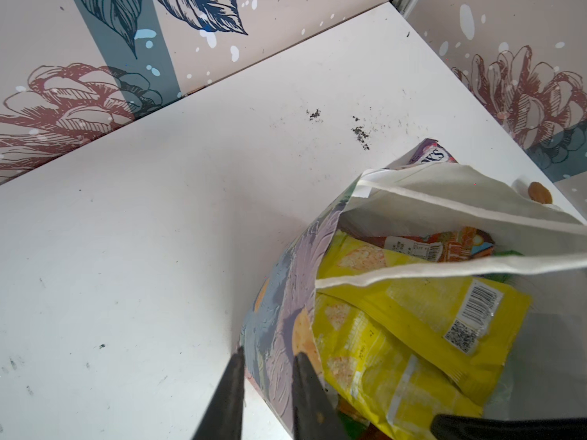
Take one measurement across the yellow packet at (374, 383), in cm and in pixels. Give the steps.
True size ≈ 5.0 cm
Opposite edges: (355, 408), (405, 346)
Apparent size = sqrt((405 - 355)^2 + (408 - 346)^2) = 80 px
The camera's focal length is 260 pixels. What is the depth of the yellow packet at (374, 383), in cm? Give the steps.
Depth = focal length * true size / apparent size = 260 * 5.0 / 80 = 16.2 cm
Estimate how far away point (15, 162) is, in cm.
37.6
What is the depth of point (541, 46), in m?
0.477
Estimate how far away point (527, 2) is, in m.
0.466
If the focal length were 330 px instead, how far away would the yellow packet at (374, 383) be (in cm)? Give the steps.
Depth = focal length * true size / apparent size = 330 * 5.0 / 80 = 20.6 cm
